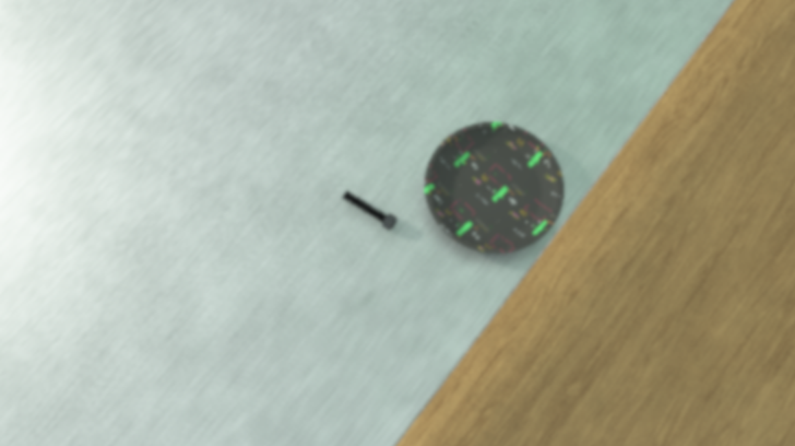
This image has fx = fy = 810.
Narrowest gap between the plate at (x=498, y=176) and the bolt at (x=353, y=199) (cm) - 3.1 centimeters
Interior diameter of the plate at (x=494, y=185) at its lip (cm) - 12.6 centimeters
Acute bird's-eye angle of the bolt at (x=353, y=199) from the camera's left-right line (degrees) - 33°
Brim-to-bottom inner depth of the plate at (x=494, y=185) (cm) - 1.3 centimeters
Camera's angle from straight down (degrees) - 17°
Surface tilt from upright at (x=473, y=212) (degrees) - 90°
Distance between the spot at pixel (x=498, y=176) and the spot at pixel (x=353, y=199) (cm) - 14.5 centimeters
